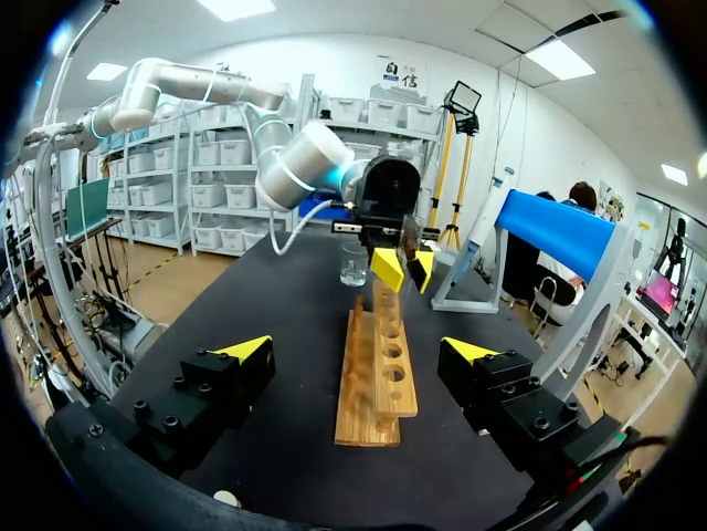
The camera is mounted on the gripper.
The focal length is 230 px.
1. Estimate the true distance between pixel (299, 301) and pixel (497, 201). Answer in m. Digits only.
0.397
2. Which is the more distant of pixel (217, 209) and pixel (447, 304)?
pixel (217, 209)
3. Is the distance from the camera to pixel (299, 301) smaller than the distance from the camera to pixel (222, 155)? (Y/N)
Y
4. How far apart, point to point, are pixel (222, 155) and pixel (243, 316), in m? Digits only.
2.064
